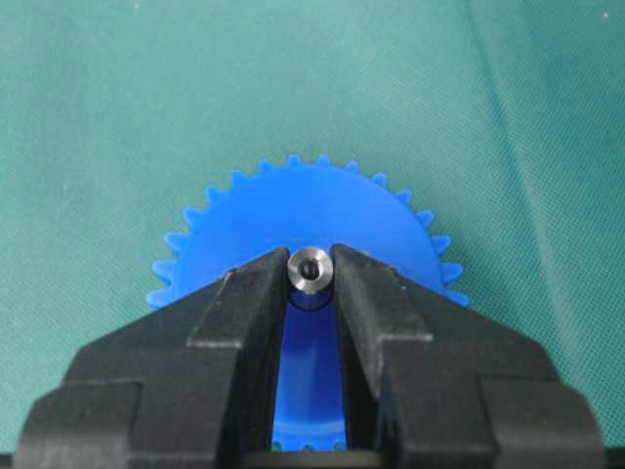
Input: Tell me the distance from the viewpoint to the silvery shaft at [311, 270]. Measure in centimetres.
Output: Around 16.3 centimetres.
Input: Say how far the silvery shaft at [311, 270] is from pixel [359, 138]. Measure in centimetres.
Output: Somewhere around 6.4 centimetres.
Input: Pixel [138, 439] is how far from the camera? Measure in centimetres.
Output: The camera is 7.1 centimetres from pixel [138, 439].
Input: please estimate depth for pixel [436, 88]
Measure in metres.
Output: Around 0.215 metres.
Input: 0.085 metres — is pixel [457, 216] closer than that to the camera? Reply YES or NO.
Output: NO
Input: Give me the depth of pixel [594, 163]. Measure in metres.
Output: The depth is 0.203 metres.
